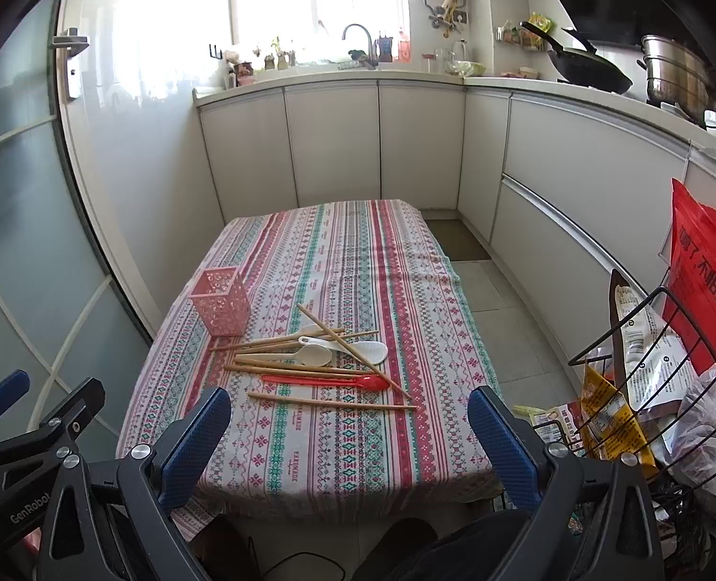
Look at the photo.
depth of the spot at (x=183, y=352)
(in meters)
about 0.450 m

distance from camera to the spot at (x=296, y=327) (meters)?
about 0.495 m

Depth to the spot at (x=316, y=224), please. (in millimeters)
about 802 mm

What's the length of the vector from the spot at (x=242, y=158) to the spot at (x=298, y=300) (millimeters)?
about 992 mm

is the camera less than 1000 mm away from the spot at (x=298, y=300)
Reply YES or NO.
YES

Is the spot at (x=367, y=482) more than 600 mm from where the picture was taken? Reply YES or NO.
NO

